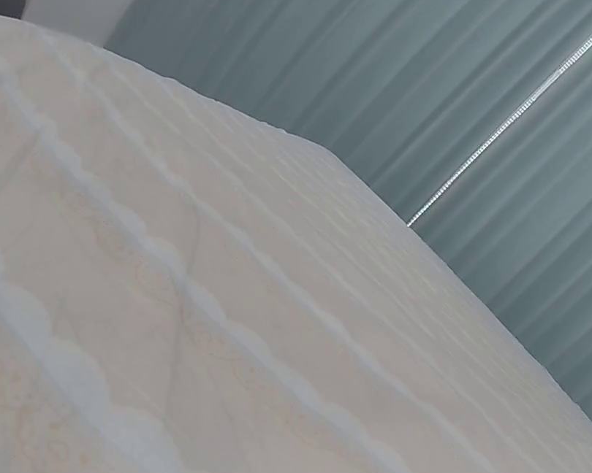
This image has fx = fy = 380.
Camera-to-point at (x=69, y=216) range?
6.3 in

If I'm looking through this camera, how far away is the point at (x=427, y=252)?
35.7 in

How much distance separates the camera from the point at (x=109, y=268)?
5.9 in

which is nearer, the point at (x=516, y=332) or the point at (x=44, y=337)
the point at (x=44, y=337)

What is the distance between the camera and the point at (x=362, y=91)?
53.3 in

